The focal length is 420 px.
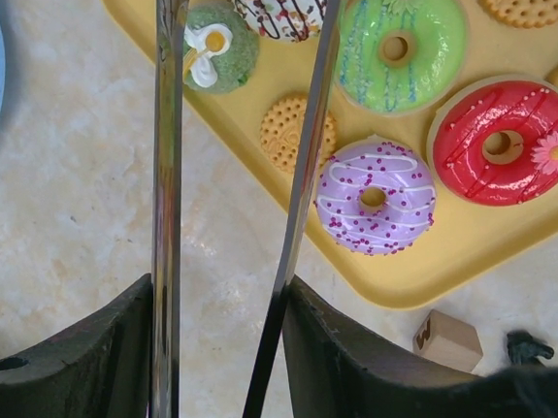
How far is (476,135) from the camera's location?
0.22 metres

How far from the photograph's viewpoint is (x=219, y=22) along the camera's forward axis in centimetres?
23.4

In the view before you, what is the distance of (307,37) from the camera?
234mm

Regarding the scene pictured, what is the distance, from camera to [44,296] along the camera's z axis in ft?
1.25

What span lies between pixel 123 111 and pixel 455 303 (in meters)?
0.27

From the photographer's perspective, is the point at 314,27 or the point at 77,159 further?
the point at 77,159

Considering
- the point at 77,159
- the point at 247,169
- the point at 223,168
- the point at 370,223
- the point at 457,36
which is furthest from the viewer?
the point at 77,159

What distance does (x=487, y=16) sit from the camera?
0.23 metres

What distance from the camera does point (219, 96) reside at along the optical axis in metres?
0.28

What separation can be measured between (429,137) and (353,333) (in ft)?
0.58

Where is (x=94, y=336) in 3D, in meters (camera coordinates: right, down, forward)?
(-0.038, 0.026, 0.082)

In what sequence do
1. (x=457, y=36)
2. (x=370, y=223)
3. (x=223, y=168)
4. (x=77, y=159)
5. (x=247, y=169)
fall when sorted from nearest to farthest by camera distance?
1. (x=457, y=36)
2. (x=370, y=223)
3. (x=247, y=169)
4. (x=223, y=168)
5. (x=77, y=159)

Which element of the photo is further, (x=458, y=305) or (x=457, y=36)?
(x=458, y=305)

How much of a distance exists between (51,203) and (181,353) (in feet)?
0.57

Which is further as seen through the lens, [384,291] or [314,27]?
[384,291]

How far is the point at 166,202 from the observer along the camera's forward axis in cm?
12.5

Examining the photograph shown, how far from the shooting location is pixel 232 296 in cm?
33.0

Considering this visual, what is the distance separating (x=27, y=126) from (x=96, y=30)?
4.11 inches

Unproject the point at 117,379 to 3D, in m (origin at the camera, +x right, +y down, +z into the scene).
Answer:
(-0.034, 0.036, 0.083)

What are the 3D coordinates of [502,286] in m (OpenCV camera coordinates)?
(0.140, 0.049, 0.279)

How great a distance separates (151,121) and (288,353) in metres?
0.22

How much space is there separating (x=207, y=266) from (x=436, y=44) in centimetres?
21.4

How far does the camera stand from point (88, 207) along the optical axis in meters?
0.34
